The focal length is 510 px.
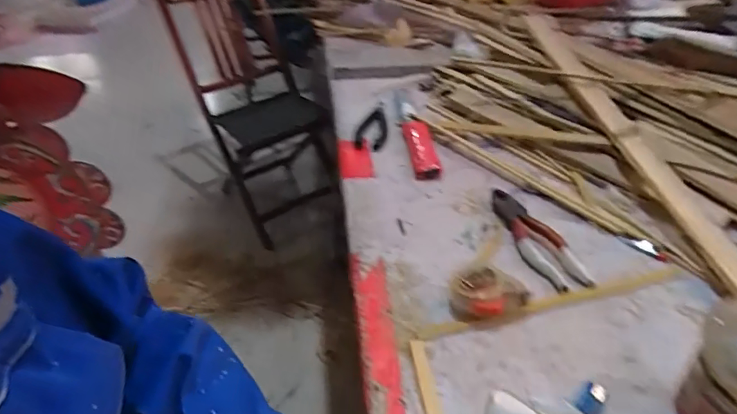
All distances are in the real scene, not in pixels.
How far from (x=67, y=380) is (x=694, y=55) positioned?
1145 millimetres

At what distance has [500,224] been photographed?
62.7cm

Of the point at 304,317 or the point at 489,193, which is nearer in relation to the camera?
the point at 489,193

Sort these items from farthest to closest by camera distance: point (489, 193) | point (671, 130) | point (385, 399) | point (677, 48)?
point (677, 48) → point (671, 130) → point (489, 193) → point (385, 399)

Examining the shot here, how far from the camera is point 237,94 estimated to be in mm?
2663

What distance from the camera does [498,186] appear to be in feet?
2.257

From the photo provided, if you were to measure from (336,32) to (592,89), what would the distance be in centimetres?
69.0

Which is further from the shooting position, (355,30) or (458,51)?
(355,30)

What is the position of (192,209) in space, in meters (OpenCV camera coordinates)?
(-0.705, 0.009, 2.044)

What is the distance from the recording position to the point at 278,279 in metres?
1.565

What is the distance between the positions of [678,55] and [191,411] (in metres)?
1.078

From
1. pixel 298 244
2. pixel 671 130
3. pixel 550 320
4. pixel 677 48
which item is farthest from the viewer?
pixel 298 244

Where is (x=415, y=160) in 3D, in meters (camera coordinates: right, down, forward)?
(0.069, -0.068, 0.742)

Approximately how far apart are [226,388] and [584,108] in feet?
2.225

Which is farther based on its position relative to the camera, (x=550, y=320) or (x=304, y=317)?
(x=304, y=317)

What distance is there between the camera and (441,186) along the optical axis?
68.5 centimetres

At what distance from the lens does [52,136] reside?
1388 millimetres

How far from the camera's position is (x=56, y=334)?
28.4cm

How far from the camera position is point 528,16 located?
3.538 feet

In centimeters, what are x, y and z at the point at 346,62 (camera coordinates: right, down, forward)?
(-4.6, -30.7, 108.1)

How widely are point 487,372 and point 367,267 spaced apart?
0.582ft

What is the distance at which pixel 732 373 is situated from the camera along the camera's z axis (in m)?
0.379

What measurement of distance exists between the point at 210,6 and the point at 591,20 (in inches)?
51.24
